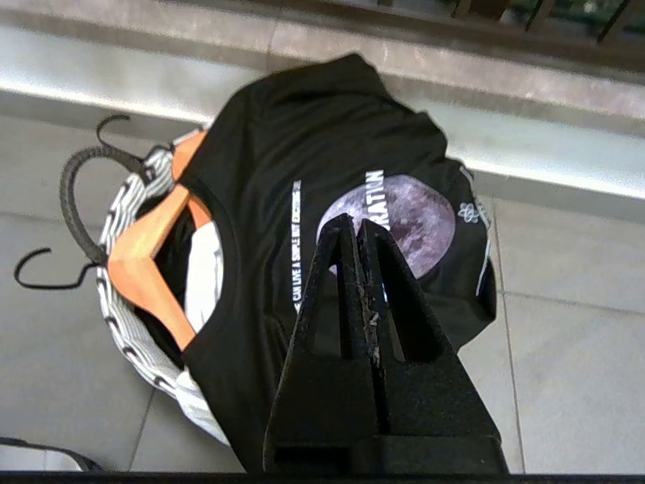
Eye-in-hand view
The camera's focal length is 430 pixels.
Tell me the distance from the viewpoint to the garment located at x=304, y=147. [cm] 48.0 centimetres
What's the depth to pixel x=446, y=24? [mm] 725 millimetres
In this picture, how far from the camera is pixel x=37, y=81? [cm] 85.9 centimetres
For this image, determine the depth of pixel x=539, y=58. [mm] 749 millimetres
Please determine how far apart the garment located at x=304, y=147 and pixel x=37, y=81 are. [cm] 69.8 centimetres
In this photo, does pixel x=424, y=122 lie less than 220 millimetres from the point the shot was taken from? No
